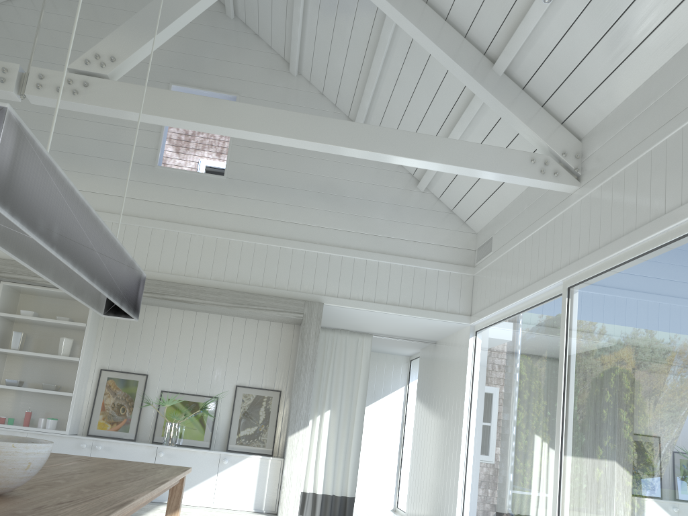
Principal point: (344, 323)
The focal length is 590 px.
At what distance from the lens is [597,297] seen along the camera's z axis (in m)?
4.02

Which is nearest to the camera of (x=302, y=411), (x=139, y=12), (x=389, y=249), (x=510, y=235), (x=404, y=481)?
(x=139, y=12)

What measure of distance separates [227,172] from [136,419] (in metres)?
2.82

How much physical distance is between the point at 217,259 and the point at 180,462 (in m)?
2.13

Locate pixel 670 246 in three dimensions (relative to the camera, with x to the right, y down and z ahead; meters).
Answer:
(1.83, -0.43, 3.32)

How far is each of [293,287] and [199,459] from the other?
2.02 metres

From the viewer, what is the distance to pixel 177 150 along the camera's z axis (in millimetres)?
10010

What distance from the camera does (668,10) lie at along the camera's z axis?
10.8ft

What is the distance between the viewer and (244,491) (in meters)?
6.00

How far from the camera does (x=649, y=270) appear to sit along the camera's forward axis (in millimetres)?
3490

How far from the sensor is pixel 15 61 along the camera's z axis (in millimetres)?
6372

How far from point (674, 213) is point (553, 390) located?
172 centimetres

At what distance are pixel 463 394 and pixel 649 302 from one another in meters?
3.19

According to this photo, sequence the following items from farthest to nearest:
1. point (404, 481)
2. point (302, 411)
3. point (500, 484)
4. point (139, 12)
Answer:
point (404, 481) → point (302, 411) → point (500, 484) → point (139, 12)

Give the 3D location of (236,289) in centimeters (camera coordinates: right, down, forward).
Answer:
(-114, -35, 625)

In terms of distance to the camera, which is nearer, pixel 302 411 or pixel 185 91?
pixel 302 411

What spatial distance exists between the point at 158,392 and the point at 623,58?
5.15m

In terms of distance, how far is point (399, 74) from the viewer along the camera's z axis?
5.48 m

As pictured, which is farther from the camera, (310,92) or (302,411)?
(310,92)

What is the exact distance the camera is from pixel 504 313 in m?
5.74

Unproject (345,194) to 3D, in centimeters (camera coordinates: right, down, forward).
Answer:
(2, -143, 660)

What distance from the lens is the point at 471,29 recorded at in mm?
4429

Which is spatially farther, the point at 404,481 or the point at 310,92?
the point at 404,481
